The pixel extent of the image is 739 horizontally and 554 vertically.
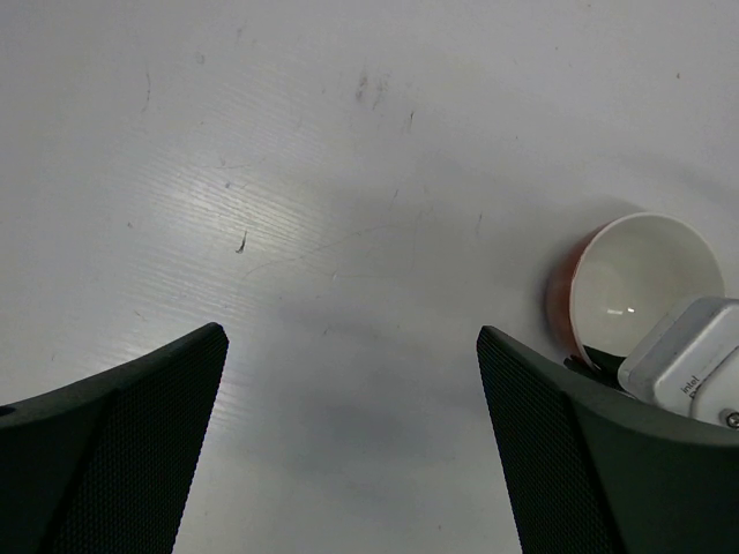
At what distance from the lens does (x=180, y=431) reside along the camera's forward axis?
115 mm

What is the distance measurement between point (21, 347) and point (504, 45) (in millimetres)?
379

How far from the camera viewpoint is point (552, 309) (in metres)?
0.299

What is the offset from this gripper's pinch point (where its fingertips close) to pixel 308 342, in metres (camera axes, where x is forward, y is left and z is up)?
(0.153, 0.033, -0.024)

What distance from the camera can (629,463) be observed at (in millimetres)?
62

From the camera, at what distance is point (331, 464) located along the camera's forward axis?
1.006 ft

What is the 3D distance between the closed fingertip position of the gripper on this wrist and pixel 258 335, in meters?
0.162

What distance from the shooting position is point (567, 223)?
1.105 feet

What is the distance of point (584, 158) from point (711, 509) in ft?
1.098

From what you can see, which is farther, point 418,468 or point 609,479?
point 418,468

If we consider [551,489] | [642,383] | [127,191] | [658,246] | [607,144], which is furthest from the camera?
[607,144]

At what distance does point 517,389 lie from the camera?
0.356ft

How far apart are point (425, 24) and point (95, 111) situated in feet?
0.740

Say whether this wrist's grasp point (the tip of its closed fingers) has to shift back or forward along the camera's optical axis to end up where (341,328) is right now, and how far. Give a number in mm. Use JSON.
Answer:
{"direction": "forward", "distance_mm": 157}

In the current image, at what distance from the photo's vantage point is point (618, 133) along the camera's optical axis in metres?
0.344

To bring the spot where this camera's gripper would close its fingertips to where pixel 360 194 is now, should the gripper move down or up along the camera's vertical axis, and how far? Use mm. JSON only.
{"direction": "up", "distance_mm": 76}

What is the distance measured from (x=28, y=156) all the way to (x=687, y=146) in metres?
0.469

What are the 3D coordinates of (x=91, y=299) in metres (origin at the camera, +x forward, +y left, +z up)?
(0.278, 0.171, -0.012)

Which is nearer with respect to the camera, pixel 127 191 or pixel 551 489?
pixel 551 489

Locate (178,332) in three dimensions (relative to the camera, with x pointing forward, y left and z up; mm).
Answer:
(287, 121, -34)

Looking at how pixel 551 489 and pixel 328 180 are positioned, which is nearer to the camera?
pixel 551 489

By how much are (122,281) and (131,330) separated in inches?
1.24

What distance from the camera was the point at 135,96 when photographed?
0.281m

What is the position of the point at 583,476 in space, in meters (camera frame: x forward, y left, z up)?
(0.075, -0.036, -0.033)

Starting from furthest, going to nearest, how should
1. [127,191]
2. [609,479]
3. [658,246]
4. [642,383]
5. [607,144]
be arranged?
[607,144] > [658,246] > [127,191] > [642,383] > [609,479]

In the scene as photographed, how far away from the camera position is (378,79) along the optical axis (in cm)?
30.9

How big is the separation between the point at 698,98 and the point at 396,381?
0.328m
